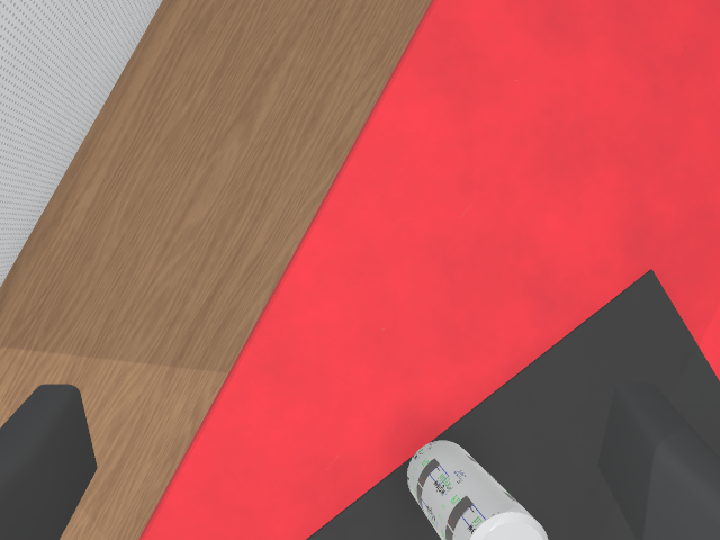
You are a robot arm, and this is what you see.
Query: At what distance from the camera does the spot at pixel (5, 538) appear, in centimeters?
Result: 10.0
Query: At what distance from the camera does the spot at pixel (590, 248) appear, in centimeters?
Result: 49.9
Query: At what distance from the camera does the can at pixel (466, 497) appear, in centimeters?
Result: 38.2
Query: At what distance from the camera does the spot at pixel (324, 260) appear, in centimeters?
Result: 45.9
